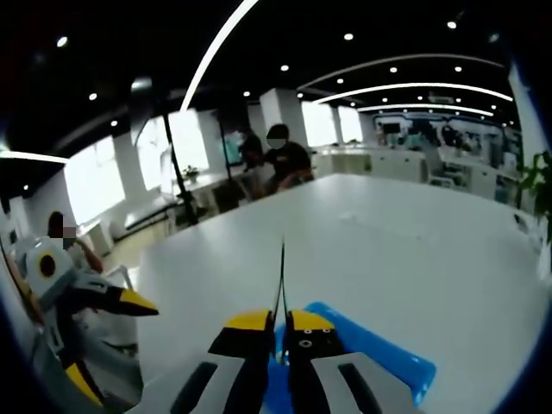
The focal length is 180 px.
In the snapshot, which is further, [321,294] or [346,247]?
[346,247]

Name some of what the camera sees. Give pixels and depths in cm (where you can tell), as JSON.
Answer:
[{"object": "container", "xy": [371, 346], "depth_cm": 13.6}, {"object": "tweezers", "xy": [282, 277]}]

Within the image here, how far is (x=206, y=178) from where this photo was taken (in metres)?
2.775

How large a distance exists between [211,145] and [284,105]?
73.04 inches

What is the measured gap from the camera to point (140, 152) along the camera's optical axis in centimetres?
292.0

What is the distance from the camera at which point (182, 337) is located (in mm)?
217

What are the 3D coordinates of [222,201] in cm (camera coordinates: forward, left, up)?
(256.8, 81.9, 28.5)

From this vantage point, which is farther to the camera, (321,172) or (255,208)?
(321,172)

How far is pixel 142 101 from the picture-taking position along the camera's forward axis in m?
0.488

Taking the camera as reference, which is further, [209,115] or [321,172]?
[209,115]

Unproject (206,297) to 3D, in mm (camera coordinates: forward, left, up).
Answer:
(307, 136, -145)

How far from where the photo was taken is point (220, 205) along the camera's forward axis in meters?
2.659

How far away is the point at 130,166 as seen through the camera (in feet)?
9.429

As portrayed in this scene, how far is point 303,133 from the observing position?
3.731 m

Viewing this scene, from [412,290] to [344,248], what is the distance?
0.591 feet

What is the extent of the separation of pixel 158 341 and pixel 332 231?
45.6cm

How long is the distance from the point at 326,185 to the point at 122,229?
4371 mm

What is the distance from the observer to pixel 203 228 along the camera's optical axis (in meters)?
0.653
